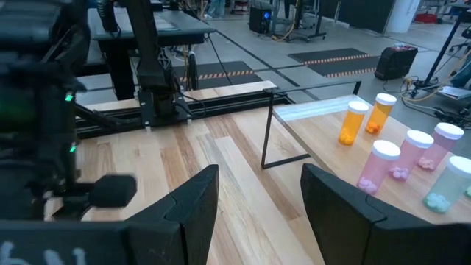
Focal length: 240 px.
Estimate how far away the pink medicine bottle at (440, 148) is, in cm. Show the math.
Physical size ≈ 6.4 cm
Edges: (429, 170), (452, 125)
Apparent size = √((452 − 429)² + (170 − 125)²) = 51 px
Depth = focal length × physical size ÷ apparent size = 240 × 6.4 ÷ 51 = 30.1 cm
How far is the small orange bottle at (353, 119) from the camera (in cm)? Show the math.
Physical size ≈ 6.5 cm
Edges: (347, 144), (359, 101)
Apparent size = √((359 − 347)² + (144 − 101)²) = 45 px
Depth = focal length × physical size ÷ apparent size = 240 × 6.5 ÷ 45 = 34.7 cm
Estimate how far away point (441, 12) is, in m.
5.24
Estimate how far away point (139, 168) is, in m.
0.51
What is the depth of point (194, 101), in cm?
71.9
